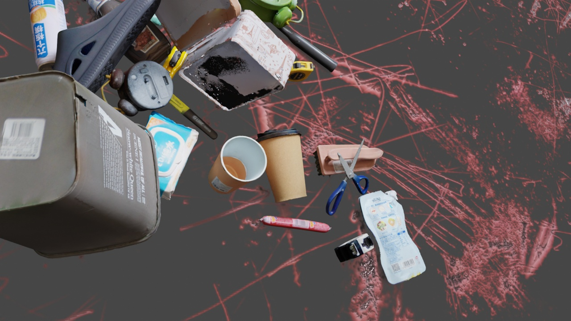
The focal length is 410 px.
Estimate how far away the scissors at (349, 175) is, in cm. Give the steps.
Edge pixels: (364, 139), (328, 214)
Physical size across the line of sight ≈ 16.8 cm
Size in pixels = sqrt((364 - 328)^2 + (214 - 139)^2) = 83 px
Distance = focal length * physical size / size in pixels = 410 * 16.8 / 83 = 83.0 cm
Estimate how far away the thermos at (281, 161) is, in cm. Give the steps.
Edge pixels: (275, 129), (290, 200)
Physical size across the line of sight ≈ 13.7 cm
Size in pixels = sqrt((290 - 275)^2 + (200 - 129)^2) = 73 px
Distance = focal length * physical size / size in pixels = 410 * 13.7 / 73 = 76.9 cm
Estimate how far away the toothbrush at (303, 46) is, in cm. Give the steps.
Edge pixels: (279, 28), (335, 69)
Physical size across the line of sight ≈ 15.7 cm
Size in pixels = sqrt((335 - 279)^2 + (69 - 28)^2) = 69 px
Distance = focal length * physical size / size in pixels = 410 * 15.7 / 69 = 93.3 cm
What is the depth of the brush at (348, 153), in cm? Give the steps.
Edge pixels: (313, 153), (383, 152)
Physical size across the line of sight ≈ 14.5 cm
Size in pixels = sqrt((383 - 313)^2 + (153 - 152)^2) = 70 px
Distance = focal length * physical size / size in pixels = 410 * 14.5 / 70 = 84.9 cm
